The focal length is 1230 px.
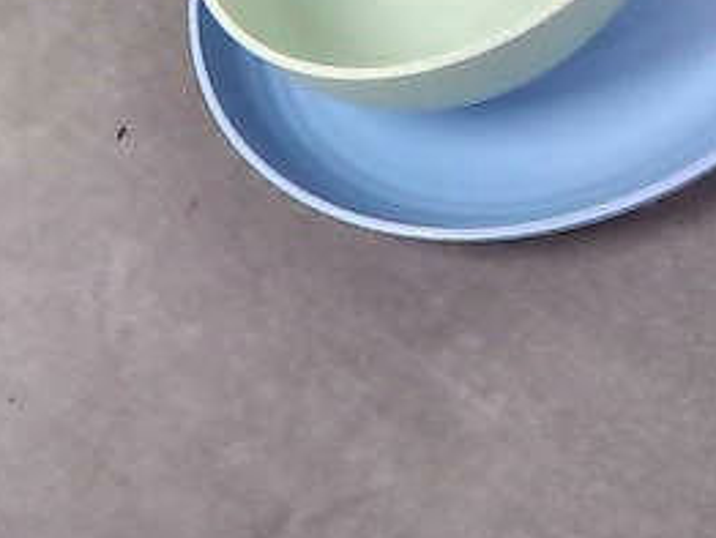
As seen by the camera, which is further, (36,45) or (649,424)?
(36,45)

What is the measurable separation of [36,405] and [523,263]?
0.158m

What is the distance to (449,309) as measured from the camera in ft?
1.168

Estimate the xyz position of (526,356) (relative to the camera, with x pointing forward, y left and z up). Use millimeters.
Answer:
(343, -45, -24)

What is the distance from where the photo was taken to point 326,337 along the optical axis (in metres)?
0.364

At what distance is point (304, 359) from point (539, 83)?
106mm

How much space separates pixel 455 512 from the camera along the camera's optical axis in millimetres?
330

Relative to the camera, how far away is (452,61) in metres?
0.319

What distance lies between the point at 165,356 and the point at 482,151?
11.3 cm

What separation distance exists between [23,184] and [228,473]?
14.0 cm

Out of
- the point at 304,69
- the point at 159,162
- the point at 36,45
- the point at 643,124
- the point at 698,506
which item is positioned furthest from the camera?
the point at 36,45

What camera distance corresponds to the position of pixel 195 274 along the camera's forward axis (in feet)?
1.273

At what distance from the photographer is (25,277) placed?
1.338 feet

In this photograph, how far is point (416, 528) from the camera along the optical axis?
33.1 cm

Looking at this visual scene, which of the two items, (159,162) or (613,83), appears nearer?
(613,83)

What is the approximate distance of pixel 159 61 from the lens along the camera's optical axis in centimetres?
42.9

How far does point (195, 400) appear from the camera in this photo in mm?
368

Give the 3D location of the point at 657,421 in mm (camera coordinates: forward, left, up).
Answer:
(324, -74, -39)

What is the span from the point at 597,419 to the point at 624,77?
0.332 ft

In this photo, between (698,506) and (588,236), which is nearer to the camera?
(698,506)

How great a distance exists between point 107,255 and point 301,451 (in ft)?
0.332

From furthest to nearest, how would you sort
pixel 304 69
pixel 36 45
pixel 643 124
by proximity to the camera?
pixel 36 45 → pixel 643 124 → pixel 304 69

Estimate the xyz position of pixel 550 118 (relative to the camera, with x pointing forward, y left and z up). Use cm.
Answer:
(37.0, -5.5, 4.3)
